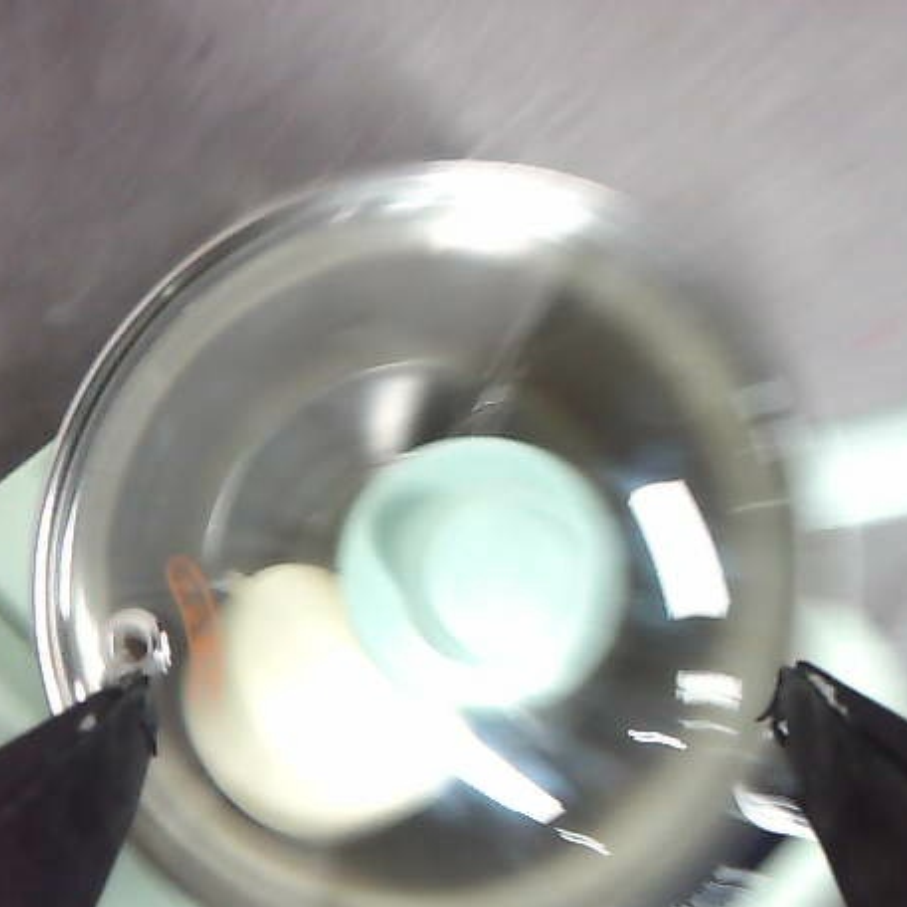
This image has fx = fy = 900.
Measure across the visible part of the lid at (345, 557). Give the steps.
Actual span ≈ 15.0 cm
Edges: (36, 557), (790, 557)
Span in pixels = 790 − 36 = 754 px
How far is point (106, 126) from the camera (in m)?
0.310
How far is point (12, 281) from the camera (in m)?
0.303
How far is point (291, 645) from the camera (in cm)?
18.9
